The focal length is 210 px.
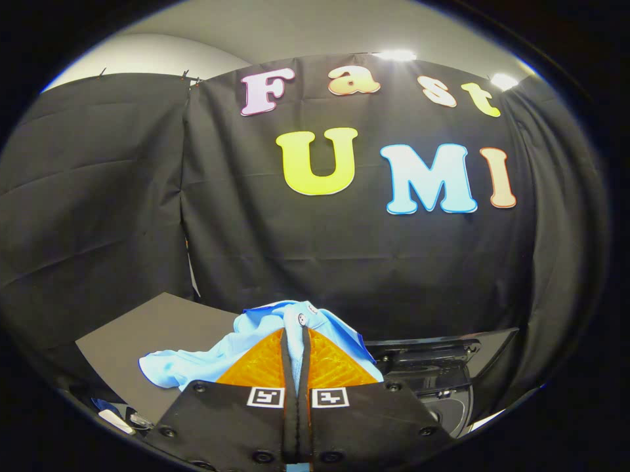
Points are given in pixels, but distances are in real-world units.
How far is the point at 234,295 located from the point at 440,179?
107.0cm

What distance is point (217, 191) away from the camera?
84.6 cm

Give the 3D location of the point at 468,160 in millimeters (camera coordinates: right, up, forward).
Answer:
(632, 358, 660)

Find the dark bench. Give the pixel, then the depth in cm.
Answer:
[137,341], 24.1 cm

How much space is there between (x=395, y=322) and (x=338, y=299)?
286 mm

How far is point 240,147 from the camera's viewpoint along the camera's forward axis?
82.2cm

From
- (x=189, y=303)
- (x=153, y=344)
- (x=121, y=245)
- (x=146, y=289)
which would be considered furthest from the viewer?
(x=146, y=289)

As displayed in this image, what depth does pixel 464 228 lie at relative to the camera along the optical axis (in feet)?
2.280

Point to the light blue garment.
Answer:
[262, 334]

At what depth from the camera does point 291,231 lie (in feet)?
2.852

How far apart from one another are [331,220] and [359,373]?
2.521ft

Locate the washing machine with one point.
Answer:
[439, 380]

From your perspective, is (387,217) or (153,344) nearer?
(153,344)

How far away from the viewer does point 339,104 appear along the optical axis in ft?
2.470

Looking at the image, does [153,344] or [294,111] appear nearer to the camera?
[153,344]

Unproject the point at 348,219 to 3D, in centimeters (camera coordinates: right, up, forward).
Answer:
(12.7, 7.1, 81.5)

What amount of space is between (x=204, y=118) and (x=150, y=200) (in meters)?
0.513

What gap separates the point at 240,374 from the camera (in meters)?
0.072

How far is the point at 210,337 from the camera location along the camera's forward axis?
11.53 inches

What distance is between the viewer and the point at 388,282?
2.610ft
